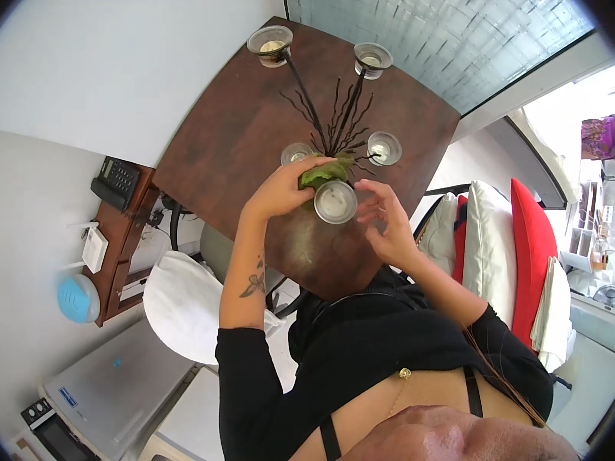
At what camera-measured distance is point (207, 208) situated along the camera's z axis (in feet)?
2.028

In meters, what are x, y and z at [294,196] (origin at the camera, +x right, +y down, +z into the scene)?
(-0.018, -0.048, 0.335)

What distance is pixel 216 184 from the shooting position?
2.015 feet

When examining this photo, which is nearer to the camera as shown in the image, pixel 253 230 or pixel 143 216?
pixel 253 230

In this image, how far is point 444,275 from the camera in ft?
1.047

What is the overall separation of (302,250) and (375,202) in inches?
12.78

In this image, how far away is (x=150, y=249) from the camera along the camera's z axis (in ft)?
3.677

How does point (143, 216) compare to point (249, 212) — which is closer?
point (249, 212)

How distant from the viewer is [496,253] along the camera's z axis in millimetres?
495

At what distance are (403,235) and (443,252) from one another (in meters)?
0.592

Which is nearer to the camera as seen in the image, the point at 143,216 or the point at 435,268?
the point at 435,268

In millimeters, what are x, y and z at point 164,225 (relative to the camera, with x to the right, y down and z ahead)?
(-778, -32, 1123)

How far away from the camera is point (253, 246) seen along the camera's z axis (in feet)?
1.122

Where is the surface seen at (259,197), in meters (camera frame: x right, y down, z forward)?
(-0.069, -0.047, 0.332)

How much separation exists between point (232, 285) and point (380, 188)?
10.15 inches

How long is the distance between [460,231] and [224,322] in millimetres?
769

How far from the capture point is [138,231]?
2.323ft

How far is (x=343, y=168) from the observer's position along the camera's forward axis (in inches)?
13.23

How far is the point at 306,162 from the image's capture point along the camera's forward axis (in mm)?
345

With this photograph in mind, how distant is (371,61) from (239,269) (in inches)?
15.57

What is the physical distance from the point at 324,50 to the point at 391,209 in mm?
630
